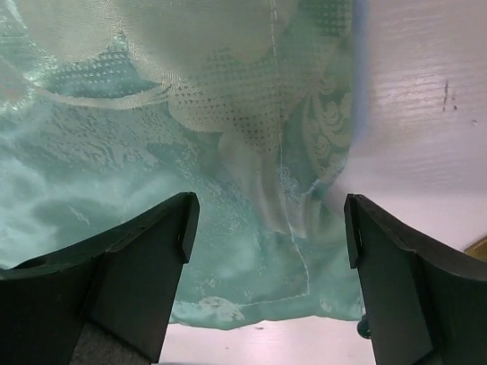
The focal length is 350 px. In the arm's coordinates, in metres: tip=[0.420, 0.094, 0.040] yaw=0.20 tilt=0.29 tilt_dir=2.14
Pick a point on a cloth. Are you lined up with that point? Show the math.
Cloth: at (159, 70)
Spot straight below the gripper: (275, 173)
Error right in the picture: about -0.046 m
Error up in the picture: about 0.049 m
Picture right, in the arm's axes = (cos(yaw), sin(yaw)) = (cos(0.20), sin(0.20)) = (0.980, 0.199)
Picture up, in the arm's axes = (-sin(yaw), cos(yaw)) = (-0.199, 0.980)
Move = error right * picture right + error up * picture up = -0.046 * (0.980, 0.199) + 0.049 * (-0.199, 0.980) = (-0.055, 0.039) m
Goal = tip + move = (0.420, 0.094) + (-0.055, 0.039) = (0.365, 0.133) m
Length of the move = sqrt((-0.055)^2 + 0.039^2) = 0.067 m
Lined up (within 0.02 m)? 0.067 >= 0.02, so no
